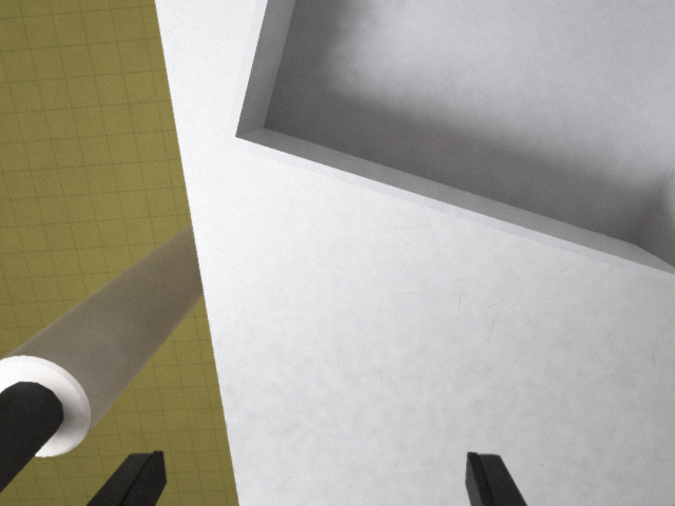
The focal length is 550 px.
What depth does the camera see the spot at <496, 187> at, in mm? 380 mm
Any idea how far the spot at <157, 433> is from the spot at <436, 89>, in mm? 1046 mm
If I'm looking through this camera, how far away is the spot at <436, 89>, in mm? 364 mm
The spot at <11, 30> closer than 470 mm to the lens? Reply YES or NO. NO
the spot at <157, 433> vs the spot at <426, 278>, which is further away the spot at <157, 433>
